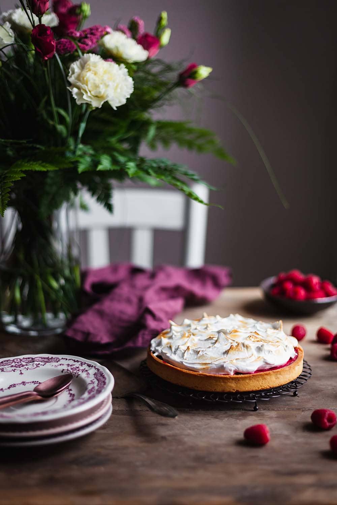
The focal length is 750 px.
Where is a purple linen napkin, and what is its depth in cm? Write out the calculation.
Location: (138, 304)
Opposite edges: (65, 333), (228, 269)
Span in the image = sqrt((228 - 65)^2 + (333 - 269)^2) = 175 px
True span ≈ 31.7 cm
Distance = focal length * true span / span in the image = 750 * 31.7 / 175 = 135.9 cm
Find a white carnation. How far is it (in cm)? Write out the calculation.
Location: (99, 81)
Opposite edges: (69, 72), (132, 91)
Span in the image = sqrt((132 - 69)^2 + (91 - 72)^2) = 66 px
True span ≈ 9.3 cm
Distance = focal length * true span / span in the image = 750 * 9.3 / 66 = 105.7 cm
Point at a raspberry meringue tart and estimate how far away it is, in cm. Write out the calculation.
Location: (225, 354)
Opposite edges: (148, 353), (302, 356)
Span in the image = sqrt((302 - 148)^2 + (356 - 353)^2) = 154 px
True span ≈ 20.9 cm
Distance = focal length * true span / span in the image = 750 * 20.9 / 154 = 101.8 cm
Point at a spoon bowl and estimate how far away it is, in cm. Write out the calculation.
Location: (53, 385)
Opposite edges: (35, 392), (72, 377)
Span in the image = sqrt((72 - 35)^2 + (392 - 377)^2) = 40 px
True span ≈ 5.1 cm
Distance = focal length * true span / span in the image = 750 * 5.1 / 40 = 95.6 cm
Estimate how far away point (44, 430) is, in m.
0.871
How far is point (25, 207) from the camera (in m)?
1.248
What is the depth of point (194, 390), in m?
1.002
